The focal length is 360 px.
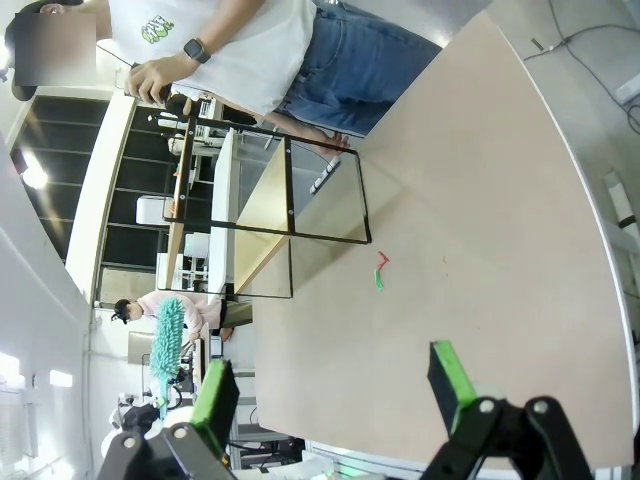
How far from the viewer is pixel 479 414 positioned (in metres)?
0.088

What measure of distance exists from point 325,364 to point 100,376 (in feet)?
19.513

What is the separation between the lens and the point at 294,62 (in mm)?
714

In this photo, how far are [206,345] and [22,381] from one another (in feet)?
7.112

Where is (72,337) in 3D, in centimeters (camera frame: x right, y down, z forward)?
(-356.0, 129.6, 417.8)

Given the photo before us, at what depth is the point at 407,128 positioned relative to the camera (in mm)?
568

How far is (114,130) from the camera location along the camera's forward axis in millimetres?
5789

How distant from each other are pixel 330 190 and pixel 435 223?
1.200ft

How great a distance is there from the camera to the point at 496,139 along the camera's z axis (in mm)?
398

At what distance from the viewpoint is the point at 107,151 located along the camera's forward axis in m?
5.667

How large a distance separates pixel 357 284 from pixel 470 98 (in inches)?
15.26

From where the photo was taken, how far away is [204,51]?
2.064 ft

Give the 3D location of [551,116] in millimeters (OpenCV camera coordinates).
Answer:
(256, -145, 321)

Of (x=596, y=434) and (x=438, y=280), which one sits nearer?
(x=596, y=434)

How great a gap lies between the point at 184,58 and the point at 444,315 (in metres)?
0.697

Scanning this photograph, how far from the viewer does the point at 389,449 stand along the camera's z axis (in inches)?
20.60

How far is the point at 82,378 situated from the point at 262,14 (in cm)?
582.2

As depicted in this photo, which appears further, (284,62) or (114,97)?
(114,97)

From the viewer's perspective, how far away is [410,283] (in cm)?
53.3

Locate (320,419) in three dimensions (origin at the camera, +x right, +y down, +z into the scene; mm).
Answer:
(0, 390, 751)

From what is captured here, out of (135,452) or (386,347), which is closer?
(135,452)

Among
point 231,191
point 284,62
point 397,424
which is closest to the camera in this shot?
point 397,424

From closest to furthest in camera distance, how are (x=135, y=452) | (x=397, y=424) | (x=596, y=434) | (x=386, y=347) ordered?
(x=135, y=452) < (x=596, y=434) < (x=397, y=424) < (x=386, y=347)
